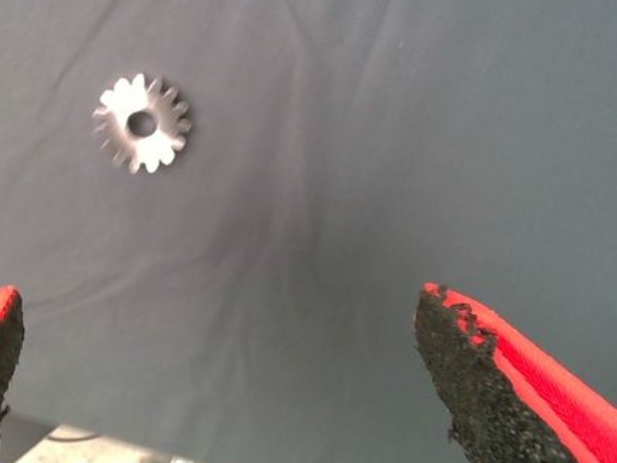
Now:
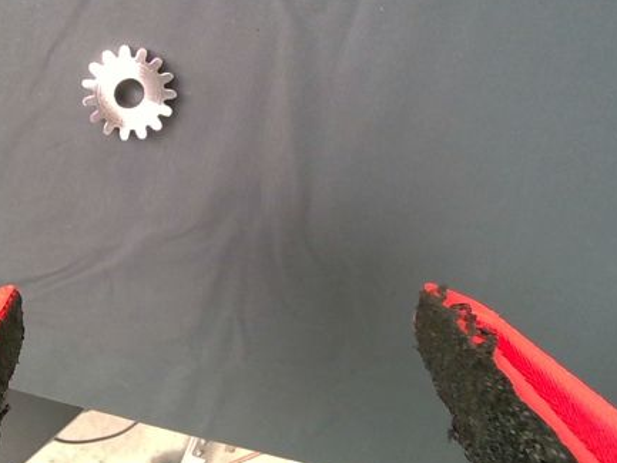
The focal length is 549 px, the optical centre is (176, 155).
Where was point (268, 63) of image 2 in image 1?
[283, 95]
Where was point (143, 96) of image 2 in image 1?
[156, 126]
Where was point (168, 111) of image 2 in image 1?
[181, 144]
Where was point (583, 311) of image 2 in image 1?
[588, 351]
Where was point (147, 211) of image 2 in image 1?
[154, 240]
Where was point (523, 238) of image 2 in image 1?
[531, 277]
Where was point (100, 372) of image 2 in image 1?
[100, 398]
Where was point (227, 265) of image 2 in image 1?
[233, 296]
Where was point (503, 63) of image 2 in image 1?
[520, 102]
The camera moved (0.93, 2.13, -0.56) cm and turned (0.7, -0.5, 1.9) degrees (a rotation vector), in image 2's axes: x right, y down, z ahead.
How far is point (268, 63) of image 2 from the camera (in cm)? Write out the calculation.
Match in image 1: (283, 95)
Lens distortion: small
Without the rotation = (283, 95) rotated by (-0.7, 0.5, -1.9) degrees = (286, 98)
Parallax in y = 98 - 63 = 35 px
Pixels from centre = 98 - 155 = -57 px
Depth = (focal length * move down - pixels from centre * move ahead) / parallax = (549 * 2.13 - (-57) * (-0.56)) / 35 = (1169.37 - 31.92) / 35 = 1137.45 / 35 = 32.5 cm
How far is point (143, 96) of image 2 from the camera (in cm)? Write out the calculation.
Match in image 1: (156, 126)
Lens distortion: small
Without the rotation = (156, 126) rotated by (-0.7, 0.5, -1.9) degrees = (160, 133)
Parallax in y = 133 - 96 = 37 px
Pixels from centre = 133 - 155 = -22 px
Depth = (focal length * move down - pixels from centre * move ahead) / parallax = (549 * 2.13 - (-22) * (-0.56)) / 37 = (1169.37 - 12.32) / 37 = 1157.05 / 37 = 31.3 cm
